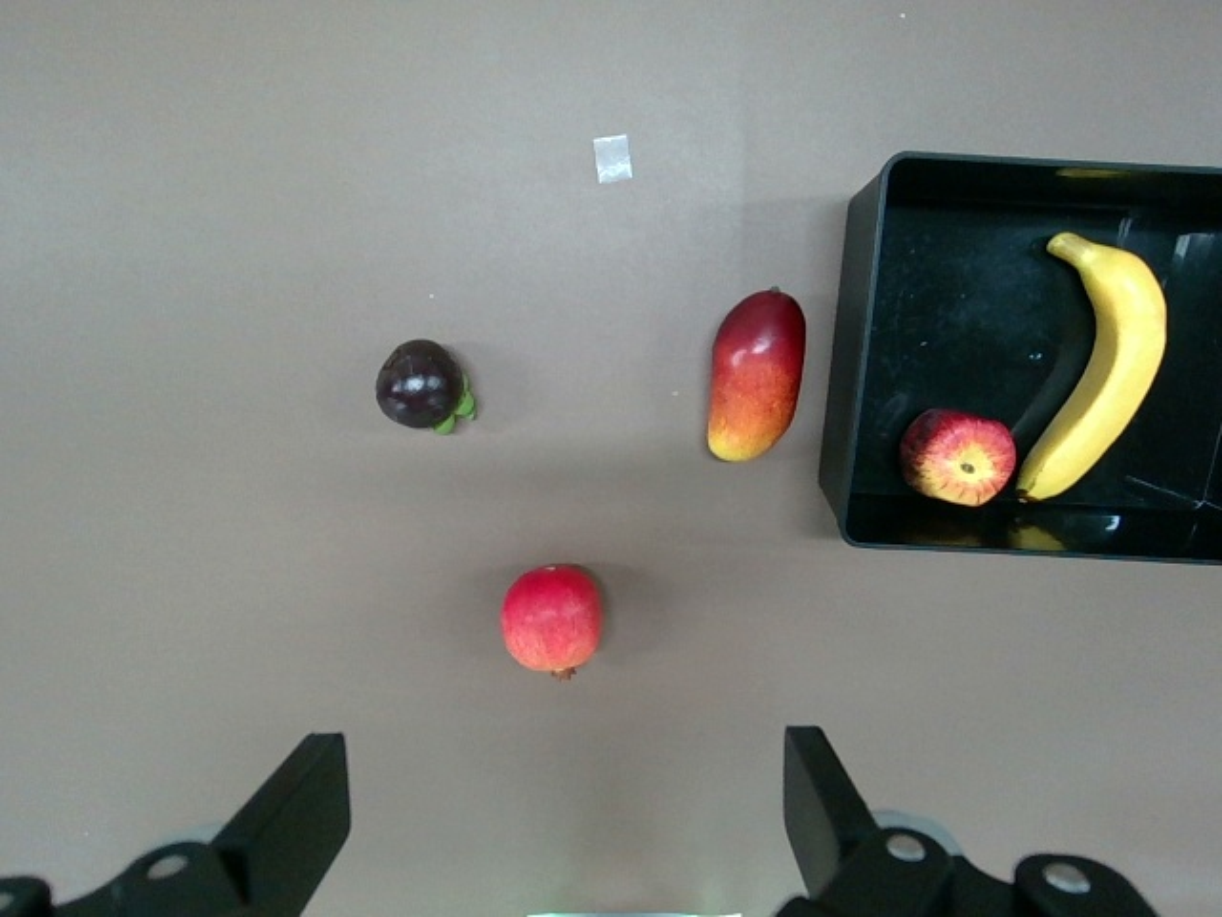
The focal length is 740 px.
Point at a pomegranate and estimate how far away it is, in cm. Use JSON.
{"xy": [554, 602], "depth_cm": 53.8}
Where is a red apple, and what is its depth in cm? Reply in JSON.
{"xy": [957, 453], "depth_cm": 50.2}
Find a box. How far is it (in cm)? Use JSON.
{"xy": [961, 316], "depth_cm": 54.2}
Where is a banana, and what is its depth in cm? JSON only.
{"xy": [1121, 287], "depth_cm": 50.6}
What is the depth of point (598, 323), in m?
0.545
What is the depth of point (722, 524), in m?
0.579
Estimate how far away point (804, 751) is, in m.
0.137
